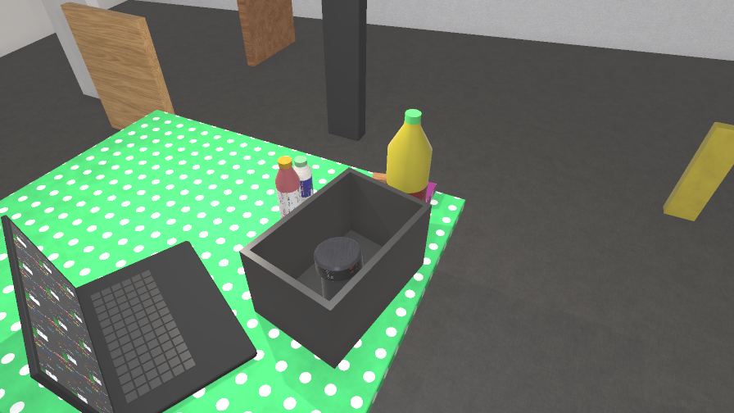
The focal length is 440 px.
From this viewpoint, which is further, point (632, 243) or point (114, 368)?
point (632, 243)

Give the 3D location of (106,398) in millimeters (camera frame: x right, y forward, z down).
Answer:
(-407, 681, 300)

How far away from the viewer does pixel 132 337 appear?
0.79m

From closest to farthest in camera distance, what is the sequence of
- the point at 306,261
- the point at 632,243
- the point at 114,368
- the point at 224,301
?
the point at 114,368 < the point at 224,301 < the point at 306,261 < the point at 632,243

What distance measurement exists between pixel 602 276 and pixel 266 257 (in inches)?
59.17

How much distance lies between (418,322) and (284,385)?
91.8cm

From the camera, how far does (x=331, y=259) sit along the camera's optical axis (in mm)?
752

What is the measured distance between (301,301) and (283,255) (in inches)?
6.12

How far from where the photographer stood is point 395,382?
1.41 m

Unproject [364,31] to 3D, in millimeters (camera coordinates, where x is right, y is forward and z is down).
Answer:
(-14, 2132, -854)

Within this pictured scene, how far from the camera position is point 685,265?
1.81 meters

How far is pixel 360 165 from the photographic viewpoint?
231.3cm

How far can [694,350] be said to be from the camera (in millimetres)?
1515

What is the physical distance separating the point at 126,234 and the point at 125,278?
0.488 feet

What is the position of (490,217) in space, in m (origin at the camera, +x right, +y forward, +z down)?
(0.569, 2.016, 0.051)

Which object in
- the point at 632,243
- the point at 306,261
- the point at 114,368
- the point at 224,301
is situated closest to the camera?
the point at 114,368

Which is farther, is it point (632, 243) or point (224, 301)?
point (632, 243)

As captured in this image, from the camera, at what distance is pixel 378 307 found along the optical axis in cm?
81.5

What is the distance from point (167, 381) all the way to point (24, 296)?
249mm

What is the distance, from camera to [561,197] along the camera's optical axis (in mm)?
2130

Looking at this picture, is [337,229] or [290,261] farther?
[337,229]

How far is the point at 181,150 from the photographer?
1.26m

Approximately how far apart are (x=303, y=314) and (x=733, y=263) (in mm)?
1975
